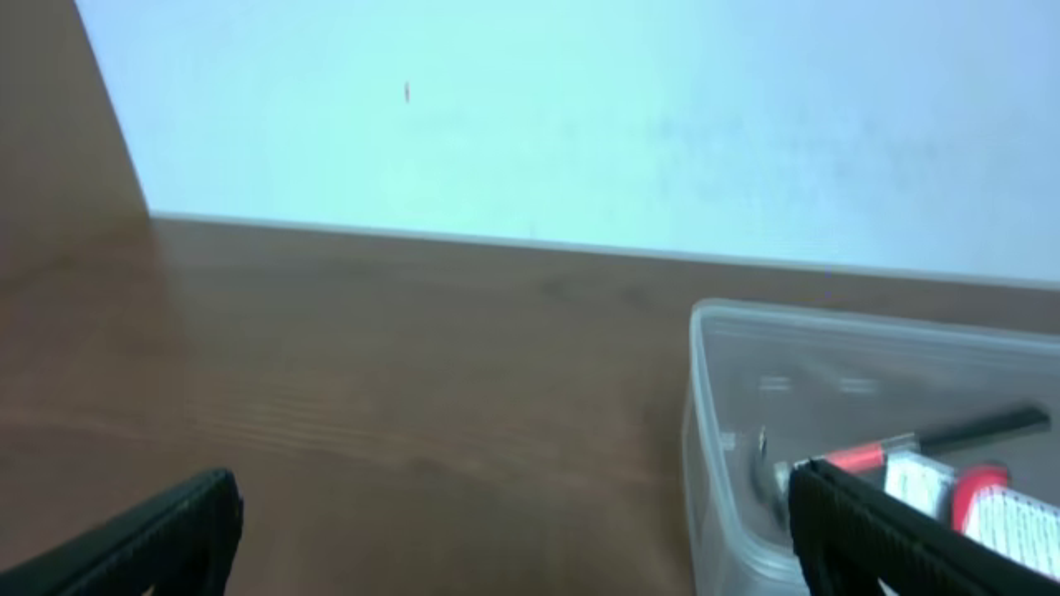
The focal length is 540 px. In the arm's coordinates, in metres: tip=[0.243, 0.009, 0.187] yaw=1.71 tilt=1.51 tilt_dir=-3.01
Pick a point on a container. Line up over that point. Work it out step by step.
Container: at (833, 379)
Going straight down, the gripper lands: below the image
Offset right in the image ≈ 0.212 m
Offset up in the image ≈ 0.220 m
Image right, in the arm's axes = (cos(yaw), sin(yaw)) = (cos(1.71), sin(1.71)) = (-0.139, 0.990)
Image up, in the arm's axes = (-sin(yaw), cos(yaw)) = (-0.990, -0.139)
Move = offset right × image right + offset up × image up = 0.212 × (-0.139, 0.990) + 0.220 × (-0.990, -0.139) = (-0.247, 0.179) m
Target = tip + move = (0.243, 0.009) + (-0.247, 0.179) = (-0.004, 0.188) m
Distance to move = √((-0.247)² + 0.179²) = 0.305 m
Lined up before moving (within 0.02 m)? 0.305 ≥ 0.02, so no
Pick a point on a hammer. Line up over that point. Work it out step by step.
Hammer: at (1021, 419)
Going straight down, the gripper lands: below the image
Offset right in the image ≈ 0.307 m
Offset up in the image ≈ 0.181 m
Image right, in the arm's axes = (cos(yaw), sin(yaw)) = (cos(1.71), sin(1.71)) = (-0.139, 0.990)
Image up, in the arm's axes = (-sin(yaw), cos(yaw)) = (-0.990, -0.139)
Move = offset right × image right + offset up × image up = 0.307 × (-0.139, 0.990) + 0.181 × (-0.990, -0.139) = (-0.222, 0.279) m
Target = tip + move = (0.243, 0.009) + (-0.222, 0.279) = (0.021, 0.288) m
Distance to move = √((-0.222)² + 0.279²) = 0.357 m
Lined up before moving (within 0.02 m)? 0.357 ≥ 0.02, so no
